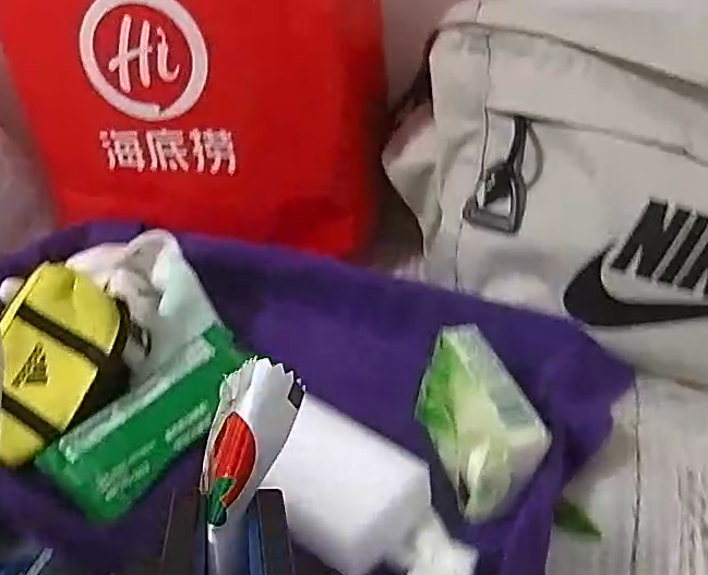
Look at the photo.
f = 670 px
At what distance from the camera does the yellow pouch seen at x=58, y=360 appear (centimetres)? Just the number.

32.5

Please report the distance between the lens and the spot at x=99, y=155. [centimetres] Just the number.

41.6

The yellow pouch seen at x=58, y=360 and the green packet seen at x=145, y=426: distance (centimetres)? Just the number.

5.9

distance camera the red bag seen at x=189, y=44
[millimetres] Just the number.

350

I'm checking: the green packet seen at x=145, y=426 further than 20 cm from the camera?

Yes.

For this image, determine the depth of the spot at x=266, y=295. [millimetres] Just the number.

405

